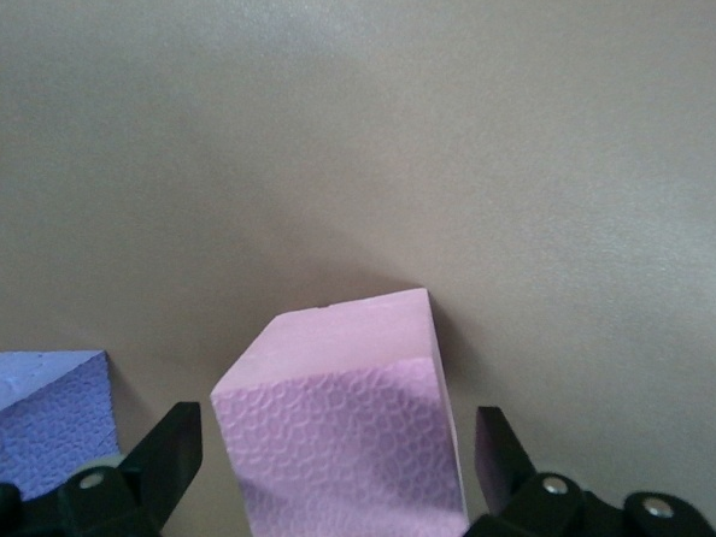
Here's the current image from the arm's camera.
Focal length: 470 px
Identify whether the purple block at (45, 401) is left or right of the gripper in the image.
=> left
